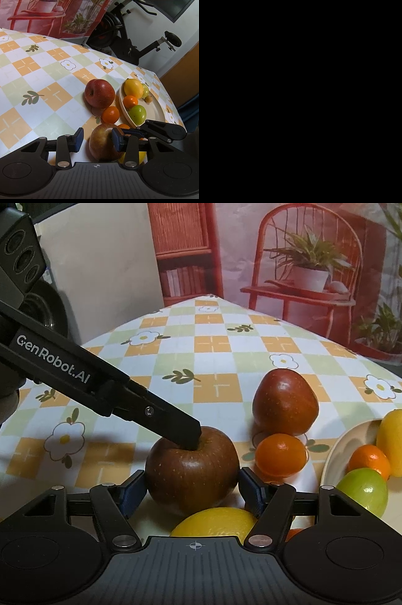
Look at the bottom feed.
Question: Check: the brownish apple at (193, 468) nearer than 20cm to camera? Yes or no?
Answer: Yes

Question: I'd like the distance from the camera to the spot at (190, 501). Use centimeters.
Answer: The camera is 11.7cm from the spot at (190, 501).

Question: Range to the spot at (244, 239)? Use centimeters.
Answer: I'd say 60.3cm.

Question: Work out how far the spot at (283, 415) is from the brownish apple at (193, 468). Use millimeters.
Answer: Estimated: 97mm.

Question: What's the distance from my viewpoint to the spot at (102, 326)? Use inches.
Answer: I'd say 45.9in.

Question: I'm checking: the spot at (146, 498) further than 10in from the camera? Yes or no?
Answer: No

